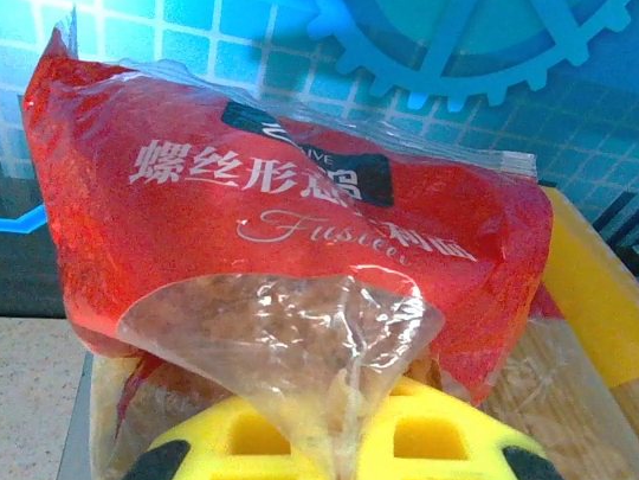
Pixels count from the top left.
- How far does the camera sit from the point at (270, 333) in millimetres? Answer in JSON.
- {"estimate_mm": 77}
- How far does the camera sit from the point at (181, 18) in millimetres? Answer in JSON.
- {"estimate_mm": 314}
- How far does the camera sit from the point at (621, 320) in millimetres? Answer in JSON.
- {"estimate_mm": 228}
